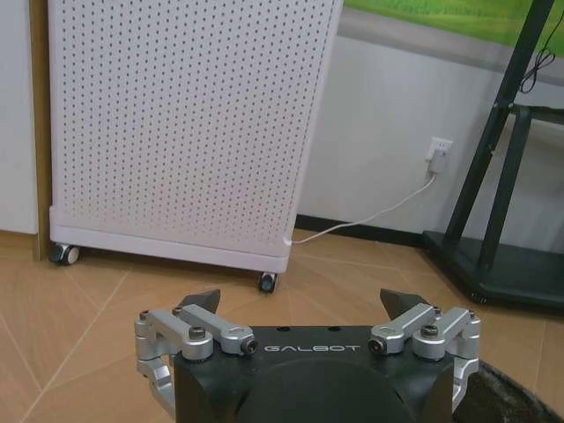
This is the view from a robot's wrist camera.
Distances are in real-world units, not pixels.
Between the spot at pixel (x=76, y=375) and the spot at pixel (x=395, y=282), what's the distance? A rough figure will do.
86 cm
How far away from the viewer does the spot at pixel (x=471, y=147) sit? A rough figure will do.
128 cm
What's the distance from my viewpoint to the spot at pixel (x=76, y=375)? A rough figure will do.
54 cm
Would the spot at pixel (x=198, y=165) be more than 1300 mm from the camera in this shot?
nope
